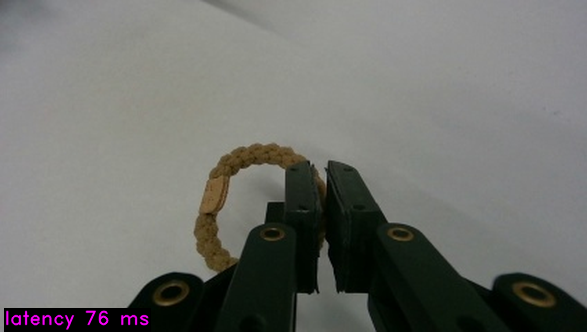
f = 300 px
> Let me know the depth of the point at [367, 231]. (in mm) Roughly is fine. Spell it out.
seventy-five millimetres
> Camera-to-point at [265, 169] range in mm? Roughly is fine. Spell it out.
one hundred fifty-nine millimetres
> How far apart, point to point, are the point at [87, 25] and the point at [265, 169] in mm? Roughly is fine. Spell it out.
two hundred thirty-four millimetres
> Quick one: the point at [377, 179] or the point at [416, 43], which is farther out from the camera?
the point at [416, 43]
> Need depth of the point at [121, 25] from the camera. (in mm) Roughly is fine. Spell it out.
two hundred fifty-five millimetres
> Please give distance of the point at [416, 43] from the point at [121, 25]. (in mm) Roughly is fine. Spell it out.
two hundred thirty-eight millimetres
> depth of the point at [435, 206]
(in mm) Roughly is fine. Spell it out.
one hundred thirty-four millimetres
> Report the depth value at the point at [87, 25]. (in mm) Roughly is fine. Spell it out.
two hundred sixty-four millimetres
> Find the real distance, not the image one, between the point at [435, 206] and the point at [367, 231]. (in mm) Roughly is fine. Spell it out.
seventy-five millimetres
